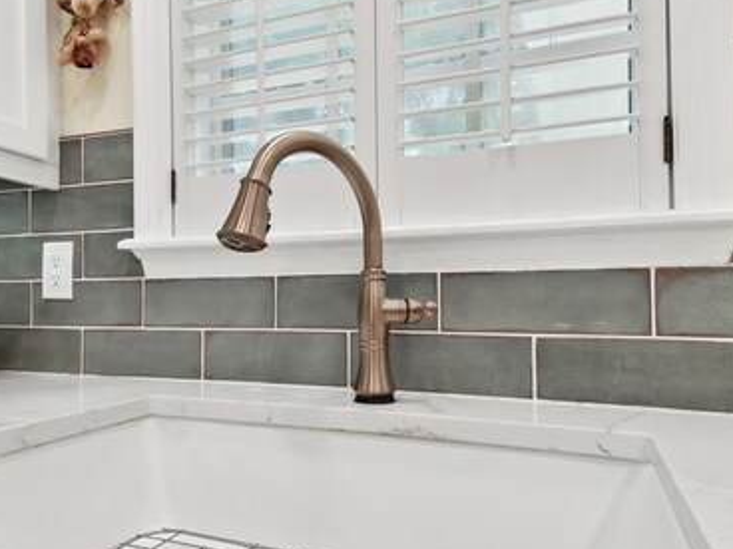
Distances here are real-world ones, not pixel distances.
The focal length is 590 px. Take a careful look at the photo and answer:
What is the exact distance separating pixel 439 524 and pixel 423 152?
1.96 feet

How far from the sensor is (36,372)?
4.25ft

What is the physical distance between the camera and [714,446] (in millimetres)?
624

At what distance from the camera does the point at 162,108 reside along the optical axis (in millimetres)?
1218

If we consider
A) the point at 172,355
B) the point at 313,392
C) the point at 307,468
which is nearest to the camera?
the point at 307,468

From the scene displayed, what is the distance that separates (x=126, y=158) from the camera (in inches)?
49.4

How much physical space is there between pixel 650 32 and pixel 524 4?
19 centimetres

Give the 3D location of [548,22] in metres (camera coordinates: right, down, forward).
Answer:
(0.29, -0.39, 0.97)

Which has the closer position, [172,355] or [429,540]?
[429,540]

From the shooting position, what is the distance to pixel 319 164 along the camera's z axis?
42.8 inches

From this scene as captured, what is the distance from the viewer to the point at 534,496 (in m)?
0.71

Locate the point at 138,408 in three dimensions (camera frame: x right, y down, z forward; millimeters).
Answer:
(-362, 216, 924)

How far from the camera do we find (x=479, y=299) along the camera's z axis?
3.14 feet

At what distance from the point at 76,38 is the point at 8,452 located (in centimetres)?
91

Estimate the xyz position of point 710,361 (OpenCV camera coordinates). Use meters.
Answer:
(0.49, 0.12, 0.82)

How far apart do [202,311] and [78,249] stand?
34 cm

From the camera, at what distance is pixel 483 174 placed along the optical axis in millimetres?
973

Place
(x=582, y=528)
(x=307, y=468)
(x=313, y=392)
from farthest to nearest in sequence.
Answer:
1. (x=313, y=392)
2. (x=307, y=468)
3. (x=582, y=528)

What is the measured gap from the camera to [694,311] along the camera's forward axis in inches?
33.0

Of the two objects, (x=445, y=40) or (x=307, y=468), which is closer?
(x=307, y=468)

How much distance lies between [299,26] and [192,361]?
66 cm

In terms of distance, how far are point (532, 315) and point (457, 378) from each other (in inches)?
6.3

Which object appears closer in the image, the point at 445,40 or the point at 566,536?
the point at 566,536
